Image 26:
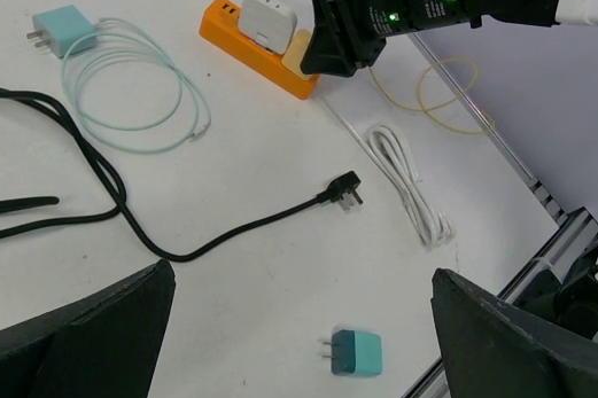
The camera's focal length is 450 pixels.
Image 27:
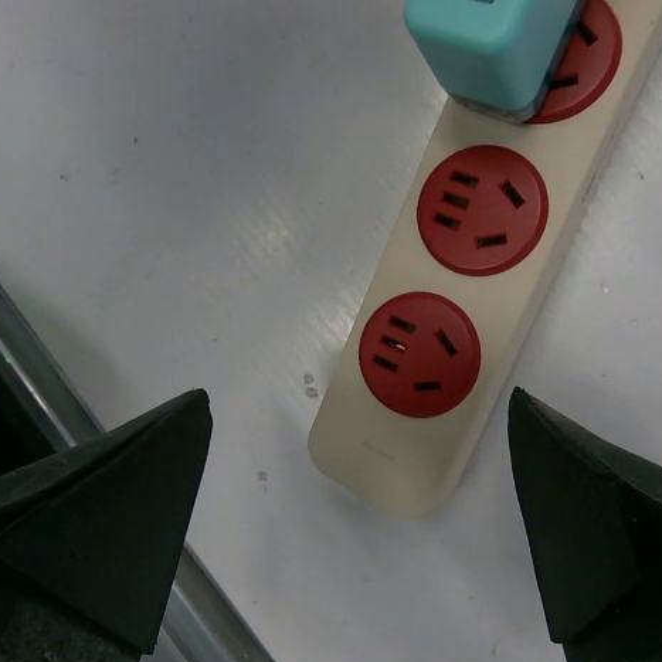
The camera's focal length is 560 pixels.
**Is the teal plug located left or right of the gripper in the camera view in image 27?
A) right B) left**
A)

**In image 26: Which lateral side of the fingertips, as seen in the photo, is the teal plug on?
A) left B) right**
A)

